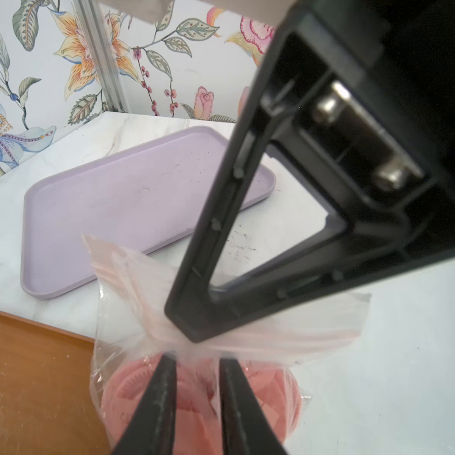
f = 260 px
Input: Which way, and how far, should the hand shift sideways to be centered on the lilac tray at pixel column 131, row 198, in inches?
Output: left 3.6 in
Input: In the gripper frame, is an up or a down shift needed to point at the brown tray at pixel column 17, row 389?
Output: down
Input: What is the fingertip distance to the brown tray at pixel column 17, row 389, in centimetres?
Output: 18.0 cm
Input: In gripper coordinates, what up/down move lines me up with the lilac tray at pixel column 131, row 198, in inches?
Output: down 1.6 in
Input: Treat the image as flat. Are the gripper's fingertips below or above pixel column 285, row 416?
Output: above
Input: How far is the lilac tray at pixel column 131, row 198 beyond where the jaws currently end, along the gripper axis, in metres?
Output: 0.258 m
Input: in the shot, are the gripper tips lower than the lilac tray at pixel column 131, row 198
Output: yes
